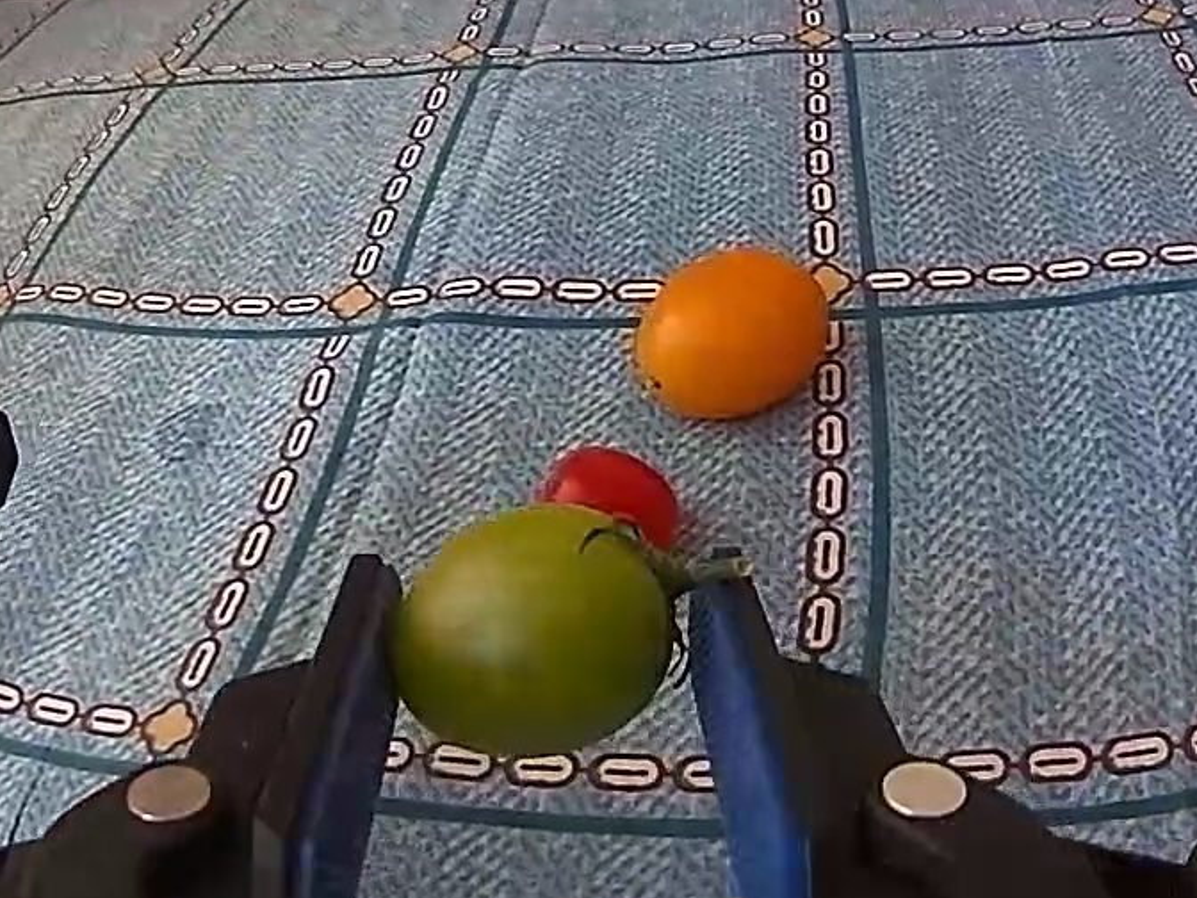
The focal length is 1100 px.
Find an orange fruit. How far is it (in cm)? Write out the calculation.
Location: (729, 339)
Endpoints: (644, 377), (819, 289)
Apparent size = sqrt((819 - 644)**2 + (377 - 289)**2) = 196 px
Physical size ~ 4.3 cm
Distance from the camera = focal length * physical size / apparent size = 1100 * 4.3 / 196 = 24.1 cm
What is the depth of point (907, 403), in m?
0.237
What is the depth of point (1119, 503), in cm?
20.3
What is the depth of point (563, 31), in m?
0.392
